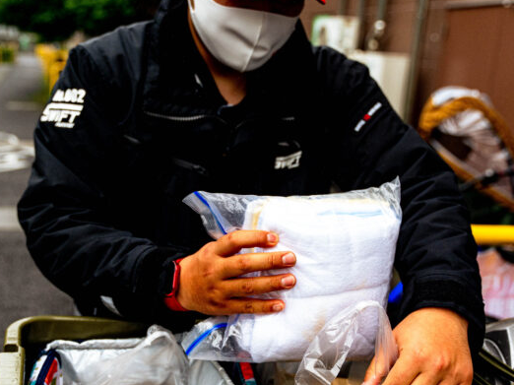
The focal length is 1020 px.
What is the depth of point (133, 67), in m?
1.46
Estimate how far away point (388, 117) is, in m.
1.52
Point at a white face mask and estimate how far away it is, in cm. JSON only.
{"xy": [236, 30], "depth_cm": 146.6}
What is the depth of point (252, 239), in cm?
112.9
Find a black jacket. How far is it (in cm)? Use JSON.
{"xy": [204, 143], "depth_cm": 146.7}
